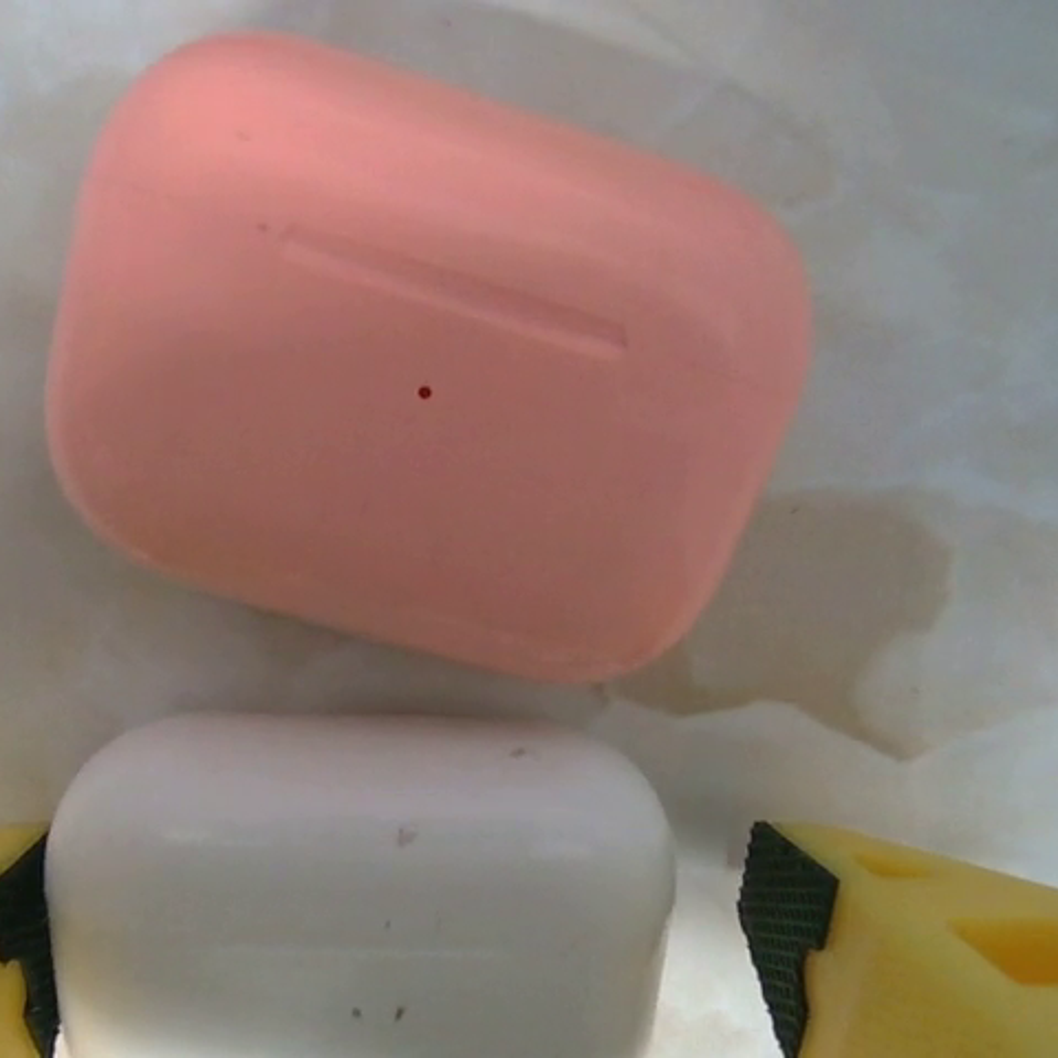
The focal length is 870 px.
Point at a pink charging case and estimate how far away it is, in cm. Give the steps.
Position in the image: (433, 369)
Endpoints: (72, 254), (763, 482)
Size in pixels = sqrt((763 - 72)**2 + (482 - 254)**2) = 728 px
Real size ~ 5.7 cm
Depth = focal length * real size / size in pixels = 870 * 5.7 / 728 = 6.8 cm
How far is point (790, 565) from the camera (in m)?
0.089
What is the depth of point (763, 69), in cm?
7.8
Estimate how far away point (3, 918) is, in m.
0.077
